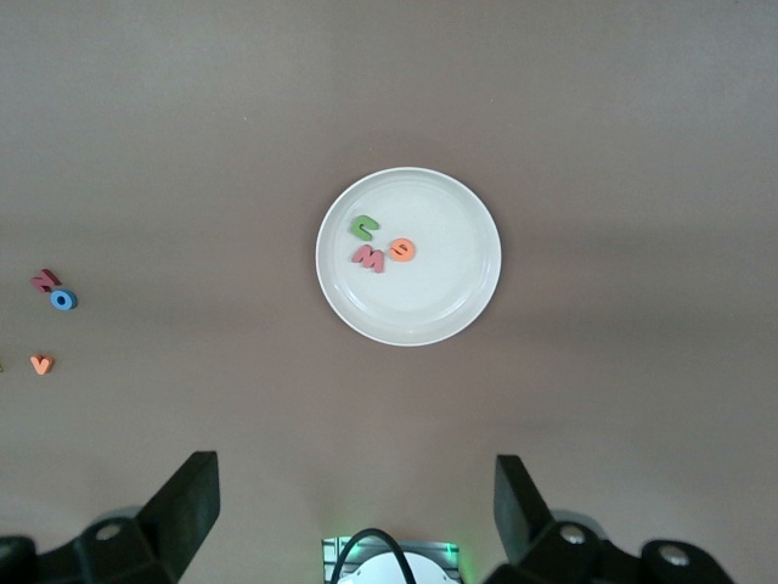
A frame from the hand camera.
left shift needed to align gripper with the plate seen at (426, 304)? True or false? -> false
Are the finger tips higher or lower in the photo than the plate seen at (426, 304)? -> lower
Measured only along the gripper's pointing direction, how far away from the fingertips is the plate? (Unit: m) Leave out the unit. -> 0.380
